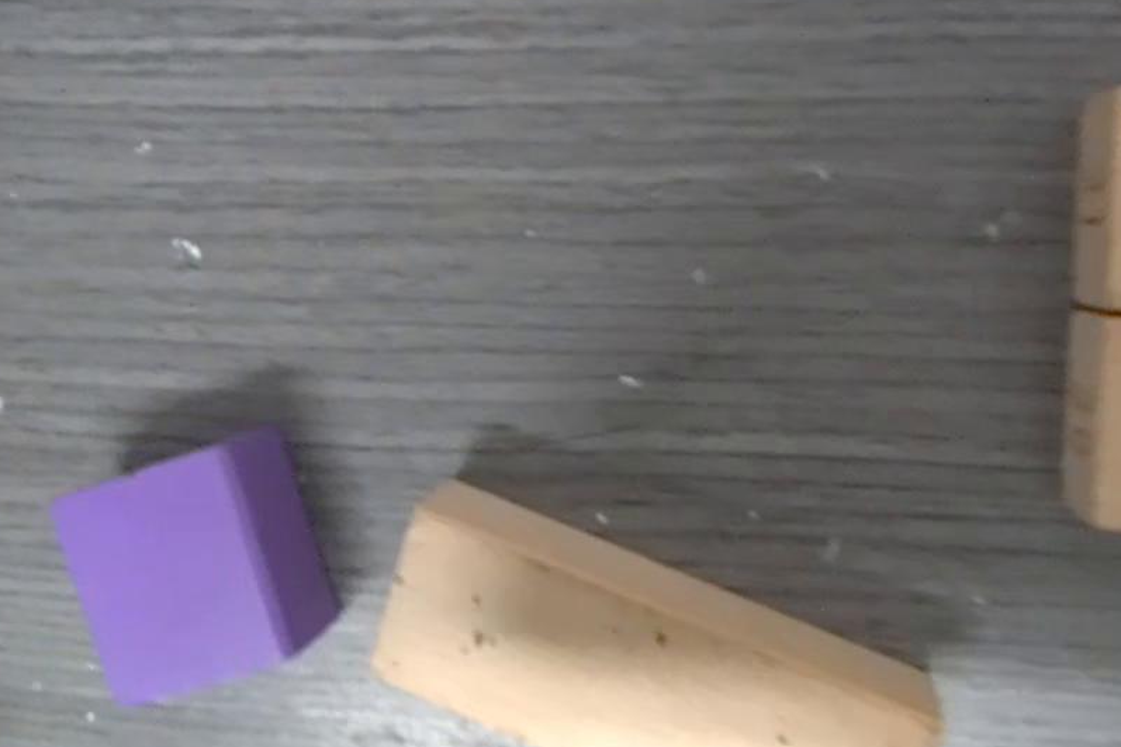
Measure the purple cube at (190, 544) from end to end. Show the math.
True size ≈ 3.0 cm
Edge pixels: (162, 462), (236, 679)
Size in pixels = √((236 − 162)² + (679 − 462)²) = 229 px
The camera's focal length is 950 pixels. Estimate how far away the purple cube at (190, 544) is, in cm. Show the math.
Depth = focal length × true size ÷ size in pixels = 950 × 3.0 ÷ 229 = 12.4 cm
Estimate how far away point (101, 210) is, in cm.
14.1
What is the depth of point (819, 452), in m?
0.133
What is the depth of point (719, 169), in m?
0.130
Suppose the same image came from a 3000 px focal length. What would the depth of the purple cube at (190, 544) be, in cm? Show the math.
Depth = focal length × true size ÷ size in pixels = 3000 × 3.0 ÷ 229 = 39.3 cm
